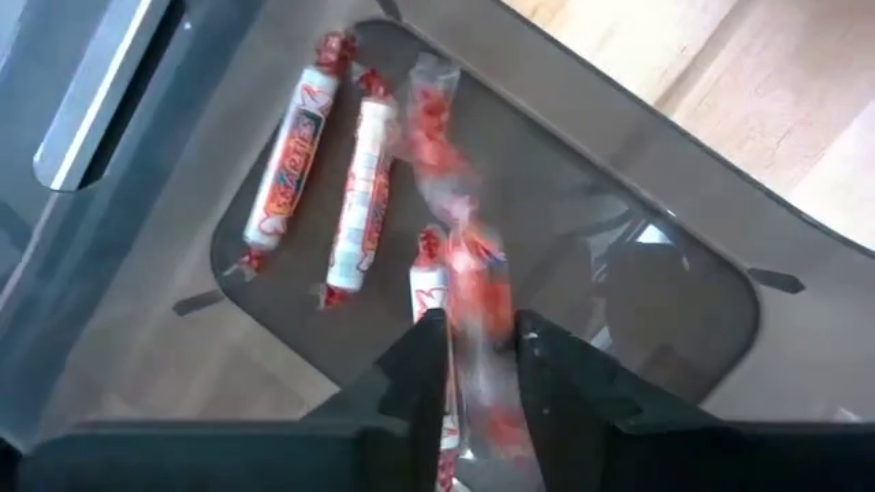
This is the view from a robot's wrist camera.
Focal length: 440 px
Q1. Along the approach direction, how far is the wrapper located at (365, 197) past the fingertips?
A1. 4.6 cm

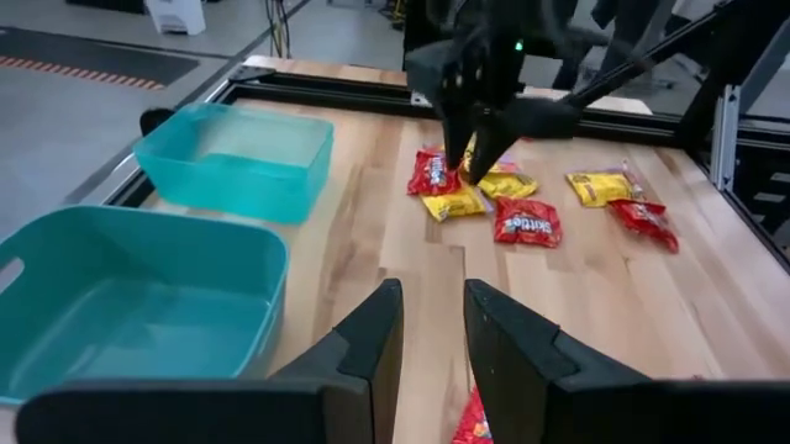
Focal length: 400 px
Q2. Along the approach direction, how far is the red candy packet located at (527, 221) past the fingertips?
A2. 33.3 cm

